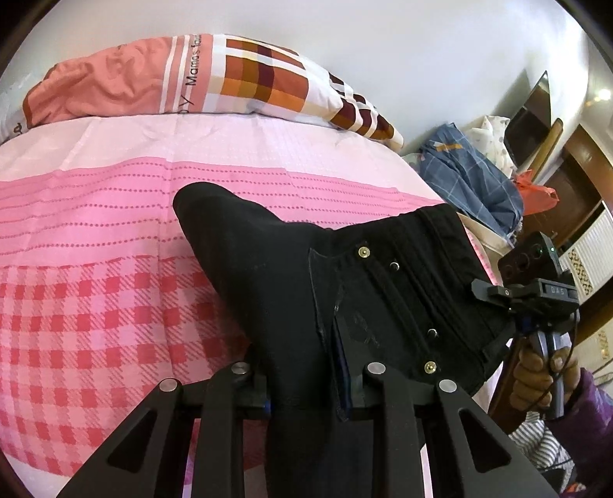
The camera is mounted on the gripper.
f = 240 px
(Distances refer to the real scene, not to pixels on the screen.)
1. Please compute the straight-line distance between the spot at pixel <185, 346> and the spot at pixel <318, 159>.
That's roughly 13.4 in.
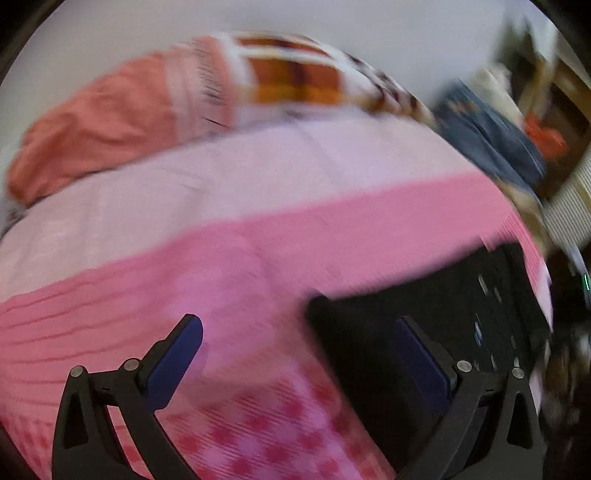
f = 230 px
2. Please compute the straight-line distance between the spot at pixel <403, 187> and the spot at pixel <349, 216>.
That's roughly 4.8 in.
